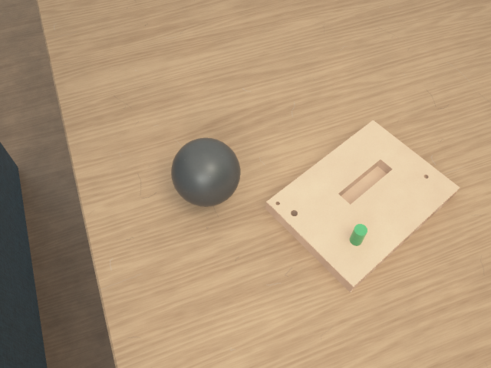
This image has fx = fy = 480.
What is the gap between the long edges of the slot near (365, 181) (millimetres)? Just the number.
16
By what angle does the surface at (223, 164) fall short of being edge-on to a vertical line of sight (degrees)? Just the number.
53
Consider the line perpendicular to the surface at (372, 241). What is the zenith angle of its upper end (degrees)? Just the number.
0
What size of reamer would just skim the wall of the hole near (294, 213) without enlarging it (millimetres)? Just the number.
7
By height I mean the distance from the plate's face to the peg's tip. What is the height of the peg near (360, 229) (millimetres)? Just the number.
22
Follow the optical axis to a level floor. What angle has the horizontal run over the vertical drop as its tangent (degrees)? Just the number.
32
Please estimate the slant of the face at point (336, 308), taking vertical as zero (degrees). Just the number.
90
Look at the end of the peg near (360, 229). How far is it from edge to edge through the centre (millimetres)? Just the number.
12
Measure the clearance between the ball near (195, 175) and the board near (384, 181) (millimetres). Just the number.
32
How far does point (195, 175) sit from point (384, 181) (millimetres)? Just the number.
192
